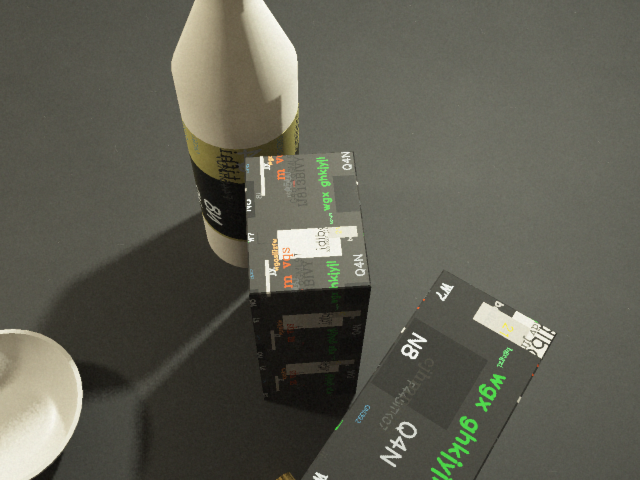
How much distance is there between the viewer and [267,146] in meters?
0.481

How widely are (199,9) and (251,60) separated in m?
0.039

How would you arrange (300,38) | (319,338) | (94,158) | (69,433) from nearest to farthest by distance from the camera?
1. (319,338)
2. (69,433)
3. (94,158)
4. (300,38)

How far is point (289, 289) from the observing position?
409 millimetres

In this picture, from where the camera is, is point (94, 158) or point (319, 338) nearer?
point (319, 338)

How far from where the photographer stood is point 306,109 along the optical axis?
27.12 inches

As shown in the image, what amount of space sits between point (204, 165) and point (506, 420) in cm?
26.5

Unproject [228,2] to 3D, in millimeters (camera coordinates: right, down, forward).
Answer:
(-48, -125, 405)

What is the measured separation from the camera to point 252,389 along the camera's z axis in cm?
55.1

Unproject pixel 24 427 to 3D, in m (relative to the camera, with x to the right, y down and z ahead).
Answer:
(-0.204, 0.129, 0.530)

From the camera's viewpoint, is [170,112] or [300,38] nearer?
[170,112]

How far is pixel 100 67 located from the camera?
713mm

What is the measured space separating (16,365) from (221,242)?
170 mm

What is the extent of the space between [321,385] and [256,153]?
16.7cm

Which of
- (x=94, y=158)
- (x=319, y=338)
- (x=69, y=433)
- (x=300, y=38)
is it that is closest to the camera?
(x=319, y=338)

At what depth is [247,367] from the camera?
1.835 ft

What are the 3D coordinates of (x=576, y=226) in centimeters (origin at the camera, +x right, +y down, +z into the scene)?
(20.9, -1.1, 62.7)

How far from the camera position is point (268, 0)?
763mm

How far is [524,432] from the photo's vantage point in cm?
53.7

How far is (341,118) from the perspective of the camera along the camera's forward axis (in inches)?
26.93

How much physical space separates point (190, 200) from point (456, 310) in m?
0.335

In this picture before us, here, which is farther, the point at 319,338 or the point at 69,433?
the point at 69,433

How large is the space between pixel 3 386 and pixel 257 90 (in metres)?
0.288
